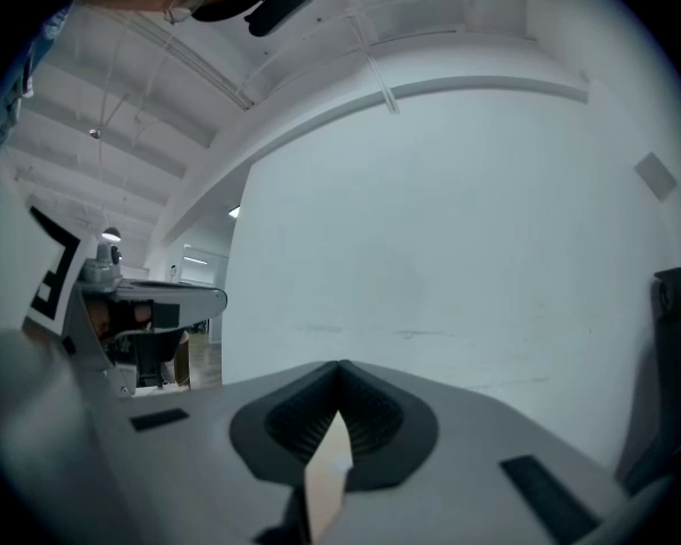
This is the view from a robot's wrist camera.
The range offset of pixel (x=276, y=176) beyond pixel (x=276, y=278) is 18.6 centimetres.
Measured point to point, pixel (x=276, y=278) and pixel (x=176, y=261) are 448.3 centimetres apart.
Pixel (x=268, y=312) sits 70.0 centimetres from the camera.
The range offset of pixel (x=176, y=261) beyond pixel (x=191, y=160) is 72.7 centimetres.
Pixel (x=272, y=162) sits 97.5 centimetres from the camera.
